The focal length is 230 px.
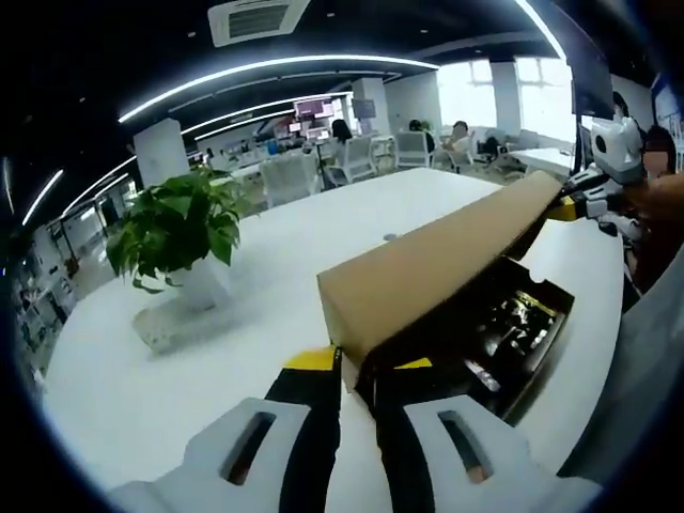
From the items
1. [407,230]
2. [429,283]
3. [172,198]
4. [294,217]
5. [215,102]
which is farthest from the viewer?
[215,102]

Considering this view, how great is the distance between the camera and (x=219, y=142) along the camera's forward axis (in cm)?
522.5

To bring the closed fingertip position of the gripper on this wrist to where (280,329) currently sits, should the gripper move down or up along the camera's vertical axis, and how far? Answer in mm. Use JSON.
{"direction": "down", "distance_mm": 94}

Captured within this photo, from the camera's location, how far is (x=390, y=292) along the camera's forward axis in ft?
0.299

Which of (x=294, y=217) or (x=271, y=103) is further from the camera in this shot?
(x=271, y=103)

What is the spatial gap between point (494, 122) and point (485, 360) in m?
5.358

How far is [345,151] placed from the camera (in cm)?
263.3

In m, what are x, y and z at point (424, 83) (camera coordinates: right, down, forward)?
(1.952, -4.419, 4.705)

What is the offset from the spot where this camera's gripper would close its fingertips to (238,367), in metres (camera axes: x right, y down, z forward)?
(-0.184, 0.145, 0.179)

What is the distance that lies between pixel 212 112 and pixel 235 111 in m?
0.704

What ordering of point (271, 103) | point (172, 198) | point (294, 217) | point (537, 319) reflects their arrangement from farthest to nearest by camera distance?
point (271, 103) → point (294, 217) → point (172, 198) → point (537, 319)

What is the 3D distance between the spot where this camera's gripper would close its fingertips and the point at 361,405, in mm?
191

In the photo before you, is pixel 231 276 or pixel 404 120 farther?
pixel 404 120

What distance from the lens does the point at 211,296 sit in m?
0.431

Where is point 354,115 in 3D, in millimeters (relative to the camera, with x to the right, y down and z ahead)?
(35, -2210, 3342)

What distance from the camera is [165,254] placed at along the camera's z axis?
309 millimetres

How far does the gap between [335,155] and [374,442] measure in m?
3.052

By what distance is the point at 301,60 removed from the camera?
123.05 inches

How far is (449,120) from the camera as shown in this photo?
4.571 m

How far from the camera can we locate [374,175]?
3.150 meters

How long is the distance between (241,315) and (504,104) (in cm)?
550.6

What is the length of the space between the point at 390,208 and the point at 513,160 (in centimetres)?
414.2

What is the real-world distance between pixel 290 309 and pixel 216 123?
6.882 meters

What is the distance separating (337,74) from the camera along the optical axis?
467.1 centimetres

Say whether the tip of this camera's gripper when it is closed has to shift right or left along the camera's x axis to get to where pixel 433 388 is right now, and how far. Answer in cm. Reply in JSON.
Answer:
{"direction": "right", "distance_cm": 3.1}

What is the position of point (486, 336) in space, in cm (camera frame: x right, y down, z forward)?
(16.1, 10.5, 22.3)

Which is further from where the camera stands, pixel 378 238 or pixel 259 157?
pixel 259 157
